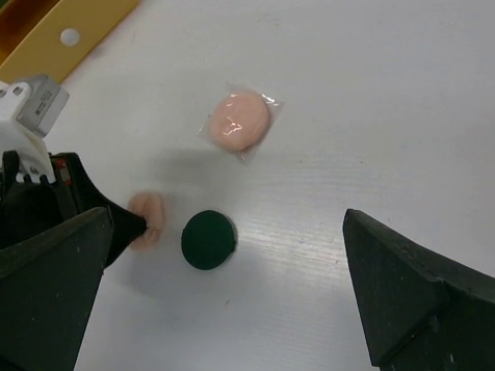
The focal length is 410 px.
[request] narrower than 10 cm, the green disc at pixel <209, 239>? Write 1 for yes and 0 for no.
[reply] 1
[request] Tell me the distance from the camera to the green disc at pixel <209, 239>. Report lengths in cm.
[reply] 36.0
